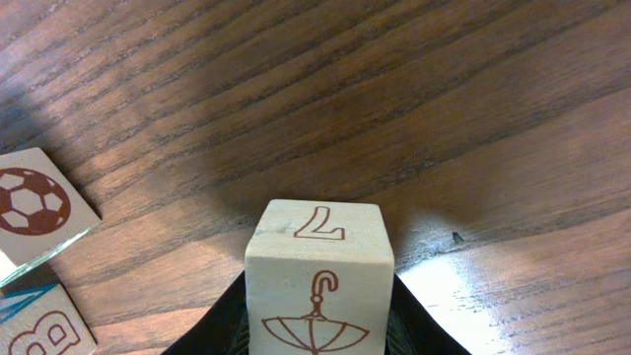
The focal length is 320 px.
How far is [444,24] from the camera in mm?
75

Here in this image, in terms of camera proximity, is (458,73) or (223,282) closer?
(458,73)

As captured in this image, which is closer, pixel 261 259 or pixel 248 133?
pixel 261 259

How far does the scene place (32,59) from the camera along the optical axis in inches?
3.71

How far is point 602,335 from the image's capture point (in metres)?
0.093

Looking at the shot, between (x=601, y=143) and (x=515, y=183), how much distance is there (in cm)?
2.1

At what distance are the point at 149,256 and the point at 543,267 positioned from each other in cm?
12.3

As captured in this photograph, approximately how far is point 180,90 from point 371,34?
5.4 centimetres

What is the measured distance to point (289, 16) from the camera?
80 millimetres

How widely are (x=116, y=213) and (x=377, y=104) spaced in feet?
0.298

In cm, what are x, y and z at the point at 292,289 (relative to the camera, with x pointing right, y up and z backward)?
(-0.5, -2.5, -7.2)

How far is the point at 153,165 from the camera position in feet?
0.323

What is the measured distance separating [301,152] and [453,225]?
0.047m

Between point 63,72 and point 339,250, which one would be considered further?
point 63,72

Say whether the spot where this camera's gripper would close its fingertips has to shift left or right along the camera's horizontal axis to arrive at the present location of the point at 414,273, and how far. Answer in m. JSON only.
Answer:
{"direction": "right", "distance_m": 0.031}

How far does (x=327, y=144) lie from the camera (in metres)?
0.088

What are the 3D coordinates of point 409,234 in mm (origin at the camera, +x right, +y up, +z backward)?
(28, -17, -93)

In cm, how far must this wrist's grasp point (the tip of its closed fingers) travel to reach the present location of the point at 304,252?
3.1

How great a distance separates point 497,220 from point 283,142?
6.3 cm

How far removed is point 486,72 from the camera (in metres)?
0.077

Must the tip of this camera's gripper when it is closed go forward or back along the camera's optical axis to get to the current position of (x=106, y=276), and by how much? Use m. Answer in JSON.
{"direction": "forward", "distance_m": 0.020}

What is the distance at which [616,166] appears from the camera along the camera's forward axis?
7.9cm

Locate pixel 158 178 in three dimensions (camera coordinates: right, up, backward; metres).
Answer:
(-0.048, -0.001, -0.100)

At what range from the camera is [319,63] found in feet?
0.270

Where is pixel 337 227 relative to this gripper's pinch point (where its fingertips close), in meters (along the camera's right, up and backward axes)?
(0.006, 0.022, 0.015)
